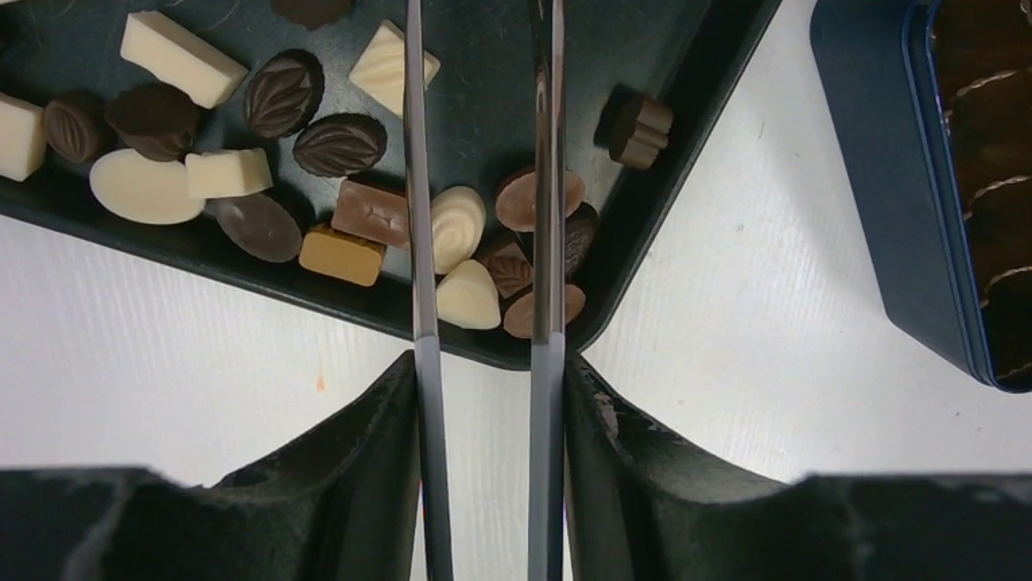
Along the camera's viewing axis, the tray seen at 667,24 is 22.5cm out.
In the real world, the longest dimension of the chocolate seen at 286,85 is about 3.5cm.
